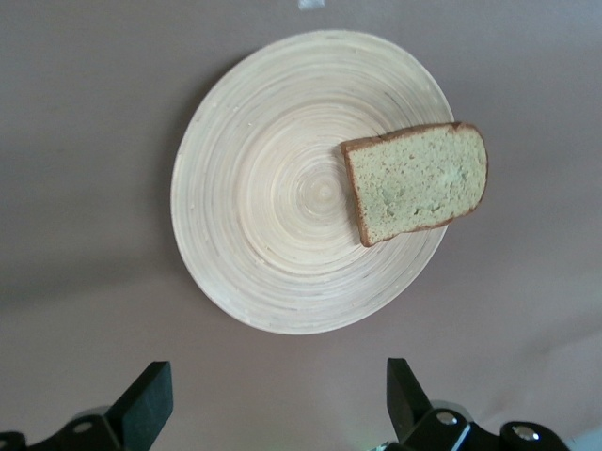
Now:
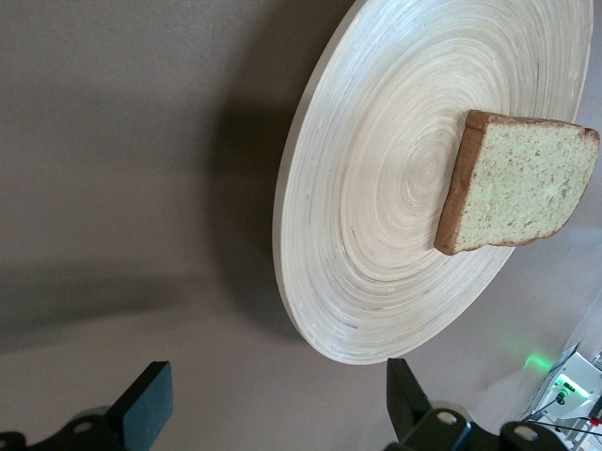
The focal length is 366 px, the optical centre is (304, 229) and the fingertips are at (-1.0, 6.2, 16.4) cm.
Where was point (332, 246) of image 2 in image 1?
[250, 261]
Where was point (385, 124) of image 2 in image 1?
[259, 181]
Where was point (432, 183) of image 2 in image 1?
[332, 199]
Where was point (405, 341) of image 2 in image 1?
[349, 315]
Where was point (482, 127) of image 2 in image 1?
[345, 155]
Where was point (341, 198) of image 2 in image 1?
[245, 232]
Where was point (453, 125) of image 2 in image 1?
[330, 157]
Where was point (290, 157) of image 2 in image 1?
[175, 229]
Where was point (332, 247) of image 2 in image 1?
[250, 262]
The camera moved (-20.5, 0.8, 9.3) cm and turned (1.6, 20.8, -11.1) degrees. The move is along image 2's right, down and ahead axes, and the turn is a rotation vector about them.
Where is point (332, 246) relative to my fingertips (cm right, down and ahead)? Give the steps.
Same point in image 1: (250, 261)
Lens distortion: small
Without the rotation = (250, 261) rotated by (-1.6, -20.8, 11.1) degrees = (93, 250)
Shift in x = 93 - 332 = -239 px
Pixels from centre = 93 - 304 = -211 px
Depth = (focal length × move right - pixels from centre × move ahead) / shift = (366 × (-20.5) - (-211) × 9.3) / (-239) = (-7503 - (-1962.3)) / (-239) = -5540.7 / (-239) = 23.2 cm
Right of the camera = (x - centre x) × depth / focal length = (332 - 304) × 23.2 / 366 = 1.8 cm
Down from the camera = (y - centre y) × depth / focal length = (246 - 229) × 23.2 / 366 = 1.1 cm
From the fingertips = (right, down, depth) - fingertips = (1.8, 1.1, 23.2) - (-1.0, 6.2, 16.4) = (2.8, -5.1, 6.8) cm
Between the fingers? no
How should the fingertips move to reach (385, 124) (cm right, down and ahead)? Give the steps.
Same point in image 1: (259, 181)
Lens distortion: small
Without the rotation = (259, 181) rotated by (-1.6, -20.8, 11.1) degrees = (123, 164)
Shift in x = 123 - 385 = -262 px
Pixels from centre = 123 - 304 = -181 px
Depth = (focal length × move right - pixels from centre × move ahead) / shift = (366 × (-20.5) - (-181) × 9.3) / (-262) = (-7503 - (-1683.3)) / (-262) = -5819.7 / (-262) = 22.2 cm
Right of the camera = (x - centre x) × depth / focal length = (385 - 304) × 22.2 / 366 = 4.9 cm
Down from the camera = (y - centre y) × depth / focal length = (124 - 229) × 22.2 / 366 = -6.4 cm
From the fingertips = (right, down, depth) - fingertips = (4.9, -6.4, 22.2) - (-1.0, 6.2, 16.4) = (5.9, -12.6, 5.8) cm
Between the fingers? no
